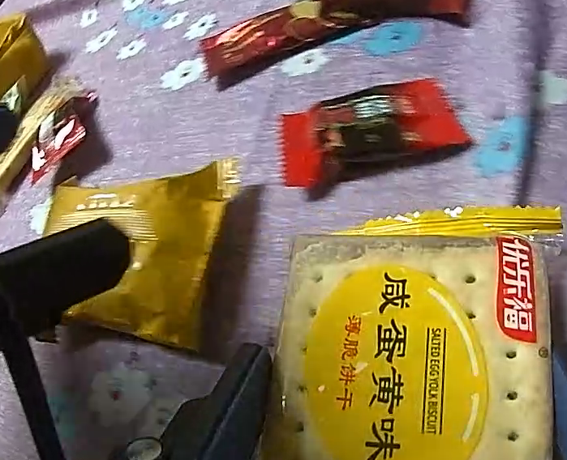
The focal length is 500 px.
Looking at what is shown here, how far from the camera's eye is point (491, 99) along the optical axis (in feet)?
0.525

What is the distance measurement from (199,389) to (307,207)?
6.9 centimetres

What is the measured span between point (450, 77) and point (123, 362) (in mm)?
159

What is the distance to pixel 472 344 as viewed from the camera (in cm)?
10.0

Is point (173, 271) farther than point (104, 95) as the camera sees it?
No

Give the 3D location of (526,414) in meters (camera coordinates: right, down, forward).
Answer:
(0.048, 0.039, 0.088)

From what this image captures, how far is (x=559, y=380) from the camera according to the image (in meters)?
0.089

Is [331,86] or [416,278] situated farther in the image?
[331,86]

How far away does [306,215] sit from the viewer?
0.548ft

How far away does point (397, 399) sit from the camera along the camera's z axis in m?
0.099

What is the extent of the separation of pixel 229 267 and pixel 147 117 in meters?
0.106

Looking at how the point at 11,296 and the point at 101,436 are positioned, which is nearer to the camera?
the point at 11,296

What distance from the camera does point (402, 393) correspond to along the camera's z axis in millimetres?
100

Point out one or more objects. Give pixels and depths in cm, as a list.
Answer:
- salted egg yolk biscuit pack (416,386): 9.9 cm

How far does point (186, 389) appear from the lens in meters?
0.147

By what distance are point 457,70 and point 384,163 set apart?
2.11 inches

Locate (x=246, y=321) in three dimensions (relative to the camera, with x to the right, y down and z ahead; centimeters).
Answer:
(-1.2, 2.8, 15.3)

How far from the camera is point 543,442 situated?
85mm
